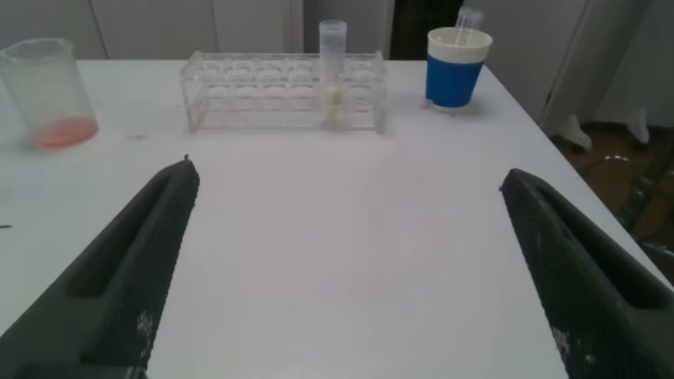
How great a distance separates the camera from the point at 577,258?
0.287 ft

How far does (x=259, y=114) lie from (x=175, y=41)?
105.9 cm

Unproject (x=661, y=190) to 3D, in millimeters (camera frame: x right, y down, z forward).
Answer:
(1213, 6, 1554)

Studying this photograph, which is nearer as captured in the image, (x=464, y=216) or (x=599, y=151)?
(x=464, y=216)

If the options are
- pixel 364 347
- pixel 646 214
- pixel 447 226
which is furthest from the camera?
pixel 646 214

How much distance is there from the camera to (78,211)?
36.2cm

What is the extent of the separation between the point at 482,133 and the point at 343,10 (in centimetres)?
89.6

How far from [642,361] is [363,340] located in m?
0.22

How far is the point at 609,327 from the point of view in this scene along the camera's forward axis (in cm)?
7.6

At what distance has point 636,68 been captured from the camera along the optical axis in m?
1.73

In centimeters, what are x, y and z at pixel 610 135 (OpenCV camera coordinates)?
(121.6, -24.1, 184.0)

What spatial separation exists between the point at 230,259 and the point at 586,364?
0.28 m

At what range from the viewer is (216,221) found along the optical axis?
359mm

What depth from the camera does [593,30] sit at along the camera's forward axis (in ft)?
4.85

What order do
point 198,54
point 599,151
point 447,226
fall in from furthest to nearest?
point 599,151 > point 198,54 > point 447,226

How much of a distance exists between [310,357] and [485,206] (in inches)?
8.73

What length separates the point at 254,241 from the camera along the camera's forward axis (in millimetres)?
341

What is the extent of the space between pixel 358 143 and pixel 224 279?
0.23m

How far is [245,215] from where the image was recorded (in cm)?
36.6

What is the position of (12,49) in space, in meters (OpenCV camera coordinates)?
(-0.358, -0.154, 0.422)

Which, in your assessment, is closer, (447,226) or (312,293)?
(312,293)

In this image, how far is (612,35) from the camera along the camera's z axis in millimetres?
1587
